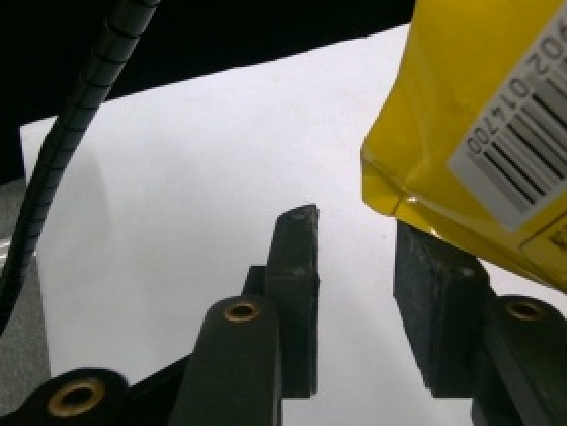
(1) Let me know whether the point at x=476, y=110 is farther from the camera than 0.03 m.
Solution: yes
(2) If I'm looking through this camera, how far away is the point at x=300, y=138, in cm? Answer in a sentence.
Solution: The depth of the point at x=300, y=138 is 32.4 cm.
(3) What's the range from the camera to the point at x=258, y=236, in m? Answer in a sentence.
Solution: The estimated depth of the point at x=258, y=236 from the camera is 0.266 m.
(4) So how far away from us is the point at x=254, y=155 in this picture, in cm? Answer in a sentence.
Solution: In camera coordinates, the point at x=254, y=155 has a depth of 31.6 cm.
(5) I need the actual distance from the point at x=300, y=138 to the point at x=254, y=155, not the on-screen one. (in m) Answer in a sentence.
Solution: From the point at x=300, y=138 to the point at x=254, y=155 it is 0.037 m.
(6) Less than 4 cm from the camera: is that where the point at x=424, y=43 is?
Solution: no
